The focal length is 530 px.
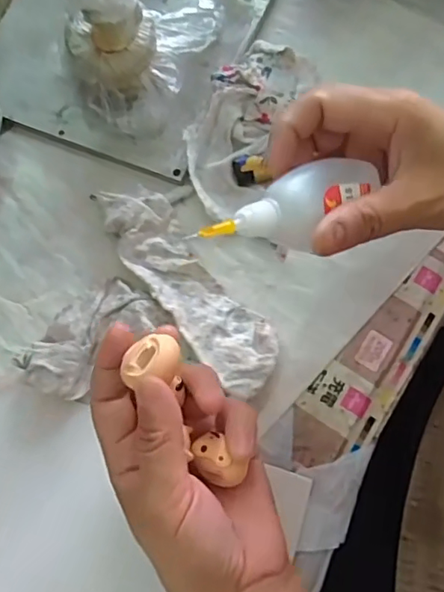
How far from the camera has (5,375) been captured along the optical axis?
1.155 ft

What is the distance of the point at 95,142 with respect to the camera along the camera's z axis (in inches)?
15.22

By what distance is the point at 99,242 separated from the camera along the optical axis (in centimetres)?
37.2

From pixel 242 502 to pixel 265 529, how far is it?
0.054 feet

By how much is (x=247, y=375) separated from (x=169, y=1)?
308 mm

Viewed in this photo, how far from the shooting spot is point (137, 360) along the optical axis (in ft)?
0.851

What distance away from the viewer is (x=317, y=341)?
350mm

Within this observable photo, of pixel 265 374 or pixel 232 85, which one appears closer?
pixel 265 374

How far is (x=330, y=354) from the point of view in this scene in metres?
0.347

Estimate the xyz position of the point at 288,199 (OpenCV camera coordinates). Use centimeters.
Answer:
(3.1, -4.6, 24.6)

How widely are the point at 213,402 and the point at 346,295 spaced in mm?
136

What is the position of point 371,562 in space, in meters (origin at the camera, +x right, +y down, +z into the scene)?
(0.120, 0.210, 0.436)

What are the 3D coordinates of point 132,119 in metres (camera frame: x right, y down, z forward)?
(-0.066, -0.132, 0.381)

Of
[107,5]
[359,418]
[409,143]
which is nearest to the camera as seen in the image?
[409,143]

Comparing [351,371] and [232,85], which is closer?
[351,371]

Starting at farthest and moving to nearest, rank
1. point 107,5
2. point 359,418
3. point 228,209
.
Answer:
point 228,209, point 359,418, point 107,5

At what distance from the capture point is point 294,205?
0.246m

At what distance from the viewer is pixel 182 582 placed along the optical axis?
244mm

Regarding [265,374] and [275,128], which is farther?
[265,374]

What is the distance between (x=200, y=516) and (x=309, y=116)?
193 mm

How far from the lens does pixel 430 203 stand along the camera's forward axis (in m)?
0.247

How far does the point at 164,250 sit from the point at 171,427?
0.154m

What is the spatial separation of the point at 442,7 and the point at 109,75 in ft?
0.861
